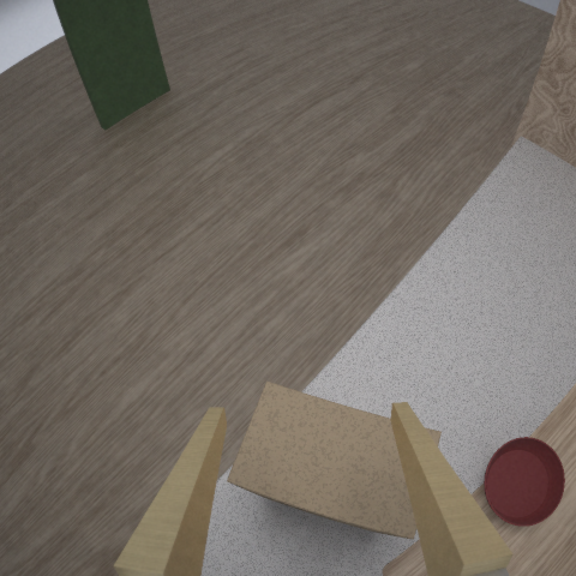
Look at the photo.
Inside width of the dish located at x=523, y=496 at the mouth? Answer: Roughly 0.091 meters.
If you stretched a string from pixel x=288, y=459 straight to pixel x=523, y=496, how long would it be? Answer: Roughly 0.285 meters.
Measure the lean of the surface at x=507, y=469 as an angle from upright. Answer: Roughly 90°.
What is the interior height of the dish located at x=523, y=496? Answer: Roughly 0.020 meters.
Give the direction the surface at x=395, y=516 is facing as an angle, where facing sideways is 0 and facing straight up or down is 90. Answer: Roughly 90°.
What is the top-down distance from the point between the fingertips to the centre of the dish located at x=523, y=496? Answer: Roughly 0.213 meters.
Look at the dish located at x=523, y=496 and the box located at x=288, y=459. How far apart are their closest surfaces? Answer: Roughly 0.086 meters.
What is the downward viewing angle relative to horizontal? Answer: Roughly 57°.
